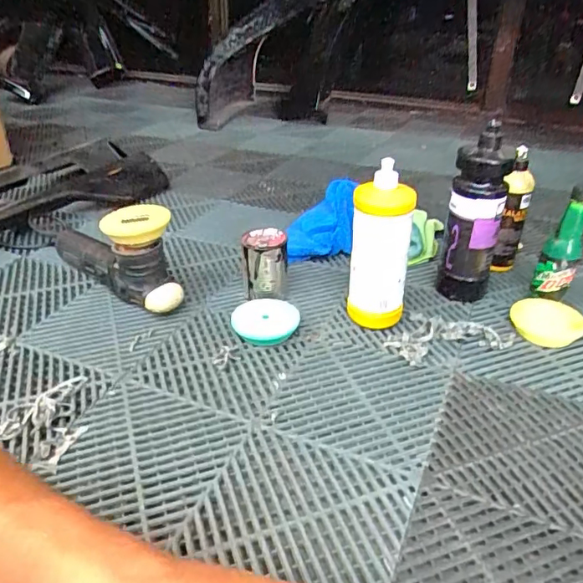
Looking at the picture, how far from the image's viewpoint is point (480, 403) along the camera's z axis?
65.8 centimetres

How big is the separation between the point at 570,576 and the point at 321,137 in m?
1.516

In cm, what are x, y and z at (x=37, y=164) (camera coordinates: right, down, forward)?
(-70.2, -35.1, 145.2)

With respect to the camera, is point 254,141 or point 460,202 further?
point 254,141

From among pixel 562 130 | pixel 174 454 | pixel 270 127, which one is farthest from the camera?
pixel 270 127

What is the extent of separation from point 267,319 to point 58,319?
32.6cm

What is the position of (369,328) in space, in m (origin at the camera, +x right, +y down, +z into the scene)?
(0.118, 0.056, 0.797)

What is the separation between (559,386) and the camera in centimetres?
68.0

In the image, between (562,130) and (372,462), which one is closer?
(372,462)

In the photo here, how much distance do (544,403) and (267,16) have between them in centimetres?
127.8

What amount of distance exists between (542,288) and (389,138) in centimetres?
103.1

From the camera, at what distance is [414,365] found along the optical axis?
0.713 m

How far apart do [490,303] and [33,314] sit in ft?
2.401

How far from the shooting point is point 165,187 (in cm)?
125.1

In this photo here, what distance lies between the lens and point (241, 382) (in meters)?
0.704

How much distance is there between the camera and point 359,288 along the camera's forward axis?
30.68 inches

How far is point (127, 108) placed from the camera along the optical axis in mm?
2163

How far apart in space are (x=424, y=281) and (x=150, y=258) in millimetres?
457

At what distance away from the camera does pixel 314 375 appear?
698 millimetres

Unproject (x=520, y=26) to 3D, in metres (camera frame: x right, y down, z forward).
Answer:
(0.685, -0.792, 1.572)

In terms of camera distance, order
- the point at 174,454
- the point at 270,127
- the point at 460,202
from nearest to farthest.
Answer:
the point at 174,454 → the point at 460,202 → the point at 270,127

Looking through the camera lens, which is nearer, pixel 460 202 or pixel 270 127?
pixel 460 202

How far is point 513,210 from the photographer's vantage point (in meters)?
0.866
